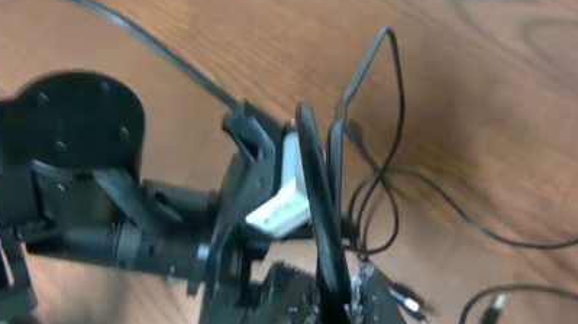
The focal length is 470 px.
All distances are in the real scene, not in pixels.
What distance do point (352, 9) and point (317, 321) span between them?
0.595 m

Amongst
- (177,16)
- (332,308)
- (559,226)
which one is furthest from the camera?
(177,16)

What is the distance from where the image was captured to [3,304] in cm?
25.4

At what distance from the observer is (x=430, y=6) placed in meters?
0.581

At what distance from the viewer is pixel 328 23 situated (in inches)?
24.53

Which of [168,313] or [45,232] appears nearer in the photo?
[45,232]

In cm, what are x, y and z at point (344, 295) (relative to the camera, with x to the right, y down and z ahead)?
(1.0, 2.3, 8.2)

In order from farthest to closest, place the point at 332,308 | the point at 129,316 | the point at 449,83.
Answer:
the point at 129,316
the point at 449,83
the point at 332,308

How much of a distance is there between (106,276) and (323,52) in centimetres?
40.1

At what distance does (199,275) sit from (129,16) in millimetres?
573

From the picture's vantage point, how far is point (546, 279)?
1.500 ft

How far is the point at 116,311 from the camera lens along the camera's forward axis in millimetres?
601

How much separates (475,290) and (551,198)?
0.410 feet

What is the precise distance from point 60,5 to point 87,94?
0.661 metres

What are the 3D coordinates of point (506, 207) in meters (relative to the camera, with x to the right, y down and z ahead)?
(0.233, 0.049, 0.488)

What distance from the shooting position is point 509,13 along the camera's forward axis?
0.545 m

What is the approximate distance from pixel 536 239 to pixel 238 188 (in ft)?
1.143

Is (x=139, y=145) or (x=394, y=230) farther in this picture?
(x=394, y=230)

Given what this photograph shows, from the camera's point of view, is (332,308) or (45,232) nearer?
(332,308)

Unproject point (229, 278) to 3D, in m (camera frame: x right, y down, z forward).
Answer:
(-0.034, 0.069, 0.285)

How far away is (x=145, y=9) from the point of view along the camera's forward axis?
734 millimetres

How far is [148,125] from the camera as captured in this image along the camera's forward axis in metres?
0.668

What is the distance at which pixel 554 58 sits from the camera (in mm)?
514
